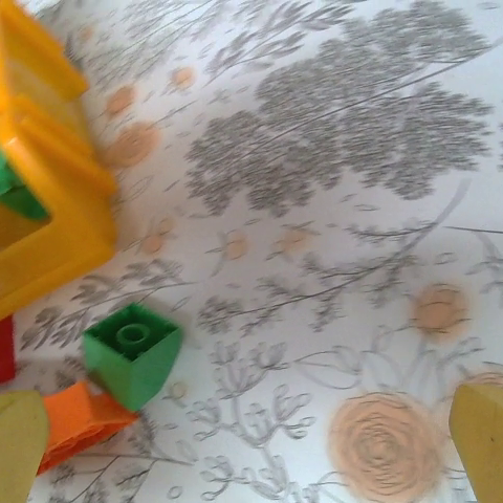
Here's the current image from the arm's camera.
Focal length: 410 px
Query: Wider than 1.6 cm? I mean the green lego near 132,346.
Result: Yes.
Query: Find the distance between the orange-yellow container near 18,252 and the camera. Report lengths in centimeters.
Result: I'd say 19.0 cm.
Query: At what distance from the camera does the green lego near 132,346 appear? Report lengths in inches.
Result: 6.9 in.
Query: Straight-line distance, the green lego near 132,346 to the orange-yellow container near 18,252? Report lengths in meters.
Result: Approximately 0.072 m.
